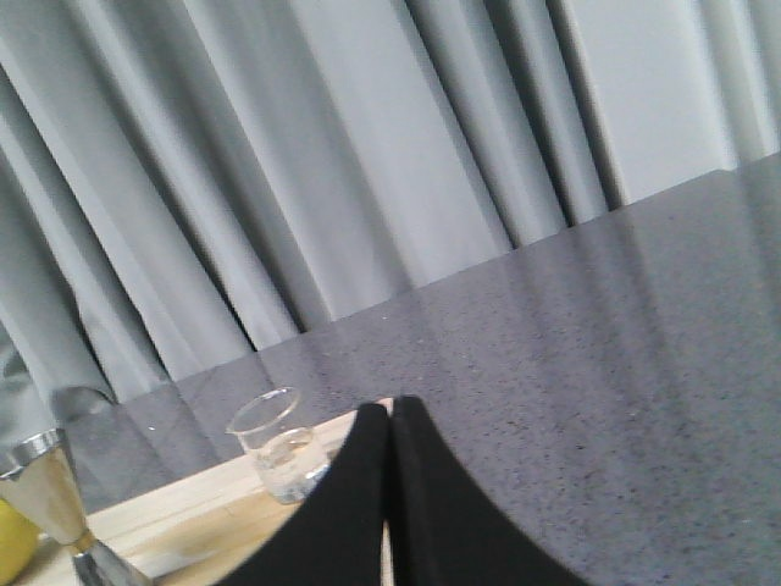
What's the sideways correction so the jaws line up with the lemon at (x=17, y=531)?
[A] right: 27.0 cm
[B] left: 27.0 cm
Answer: B
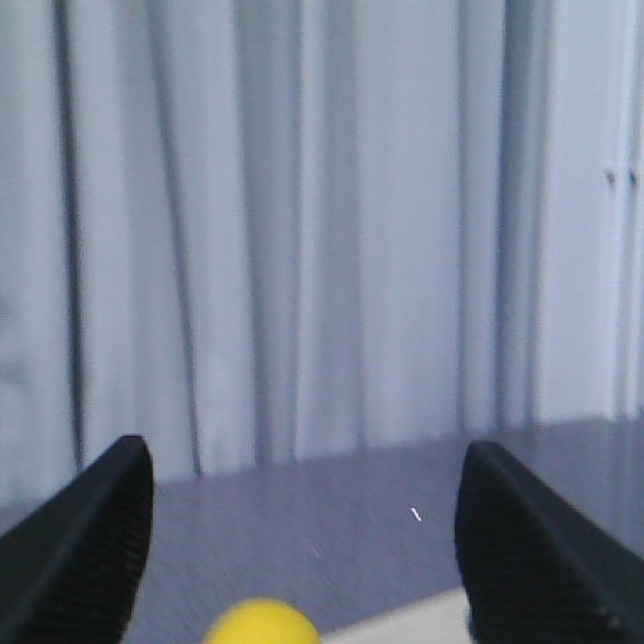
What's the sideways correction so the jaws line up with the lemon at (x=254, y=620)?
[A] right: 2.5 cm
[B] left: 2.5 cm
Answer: B
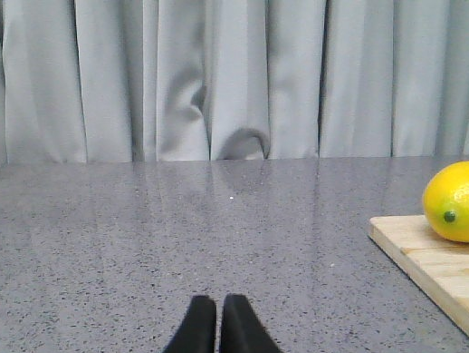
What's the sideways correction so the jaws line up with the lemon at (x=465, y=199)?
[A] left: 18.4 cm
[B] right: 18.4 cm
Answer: B
